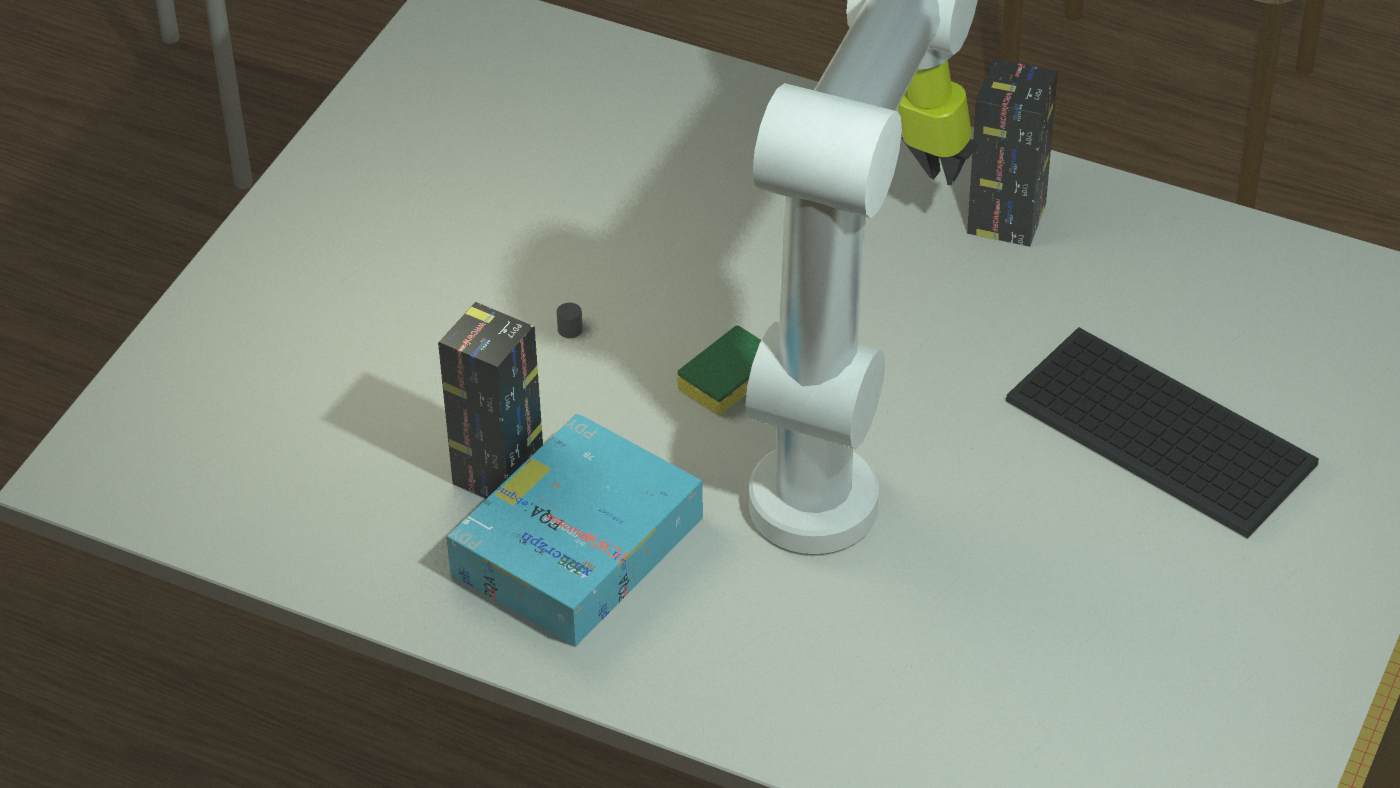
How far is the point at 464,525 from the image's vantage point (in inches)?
124.26

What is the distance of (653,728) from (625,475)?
11.14 inches

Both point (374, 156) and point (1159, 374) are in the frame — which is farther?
point (374, 156)

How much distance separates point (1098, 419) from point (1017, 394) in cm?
9.0

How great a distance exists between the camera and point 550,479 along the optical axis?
319.7 centimetres

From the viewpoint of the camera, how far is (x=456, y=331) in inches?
123.34

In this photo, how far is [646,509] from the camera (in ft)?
10.393

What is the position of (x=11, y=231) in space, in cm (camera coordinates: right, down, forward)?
(-104.3, -24.6, 482.5)

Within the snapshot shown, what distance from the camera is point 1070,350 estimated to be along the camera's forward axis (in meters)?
3.371

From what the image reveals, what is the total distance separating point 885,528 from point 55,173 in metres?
2.118

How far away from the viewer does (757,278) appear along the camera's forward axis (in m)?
3.477

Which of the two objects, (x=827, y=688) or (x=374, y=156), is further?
(x=374, y=156)

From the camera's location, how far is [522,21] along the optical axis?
3.787 metres

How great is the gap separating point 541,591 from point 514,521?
9.5 cm

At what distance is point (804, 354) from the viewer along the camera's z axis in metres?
3.039

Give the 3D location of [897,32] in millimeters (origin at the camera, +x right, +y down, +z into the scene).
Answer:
(189, -347, 3053)

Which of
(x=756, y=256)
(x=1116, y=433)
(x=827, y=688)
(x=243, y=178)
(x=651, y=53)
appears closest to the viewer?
(x=827, y=688)

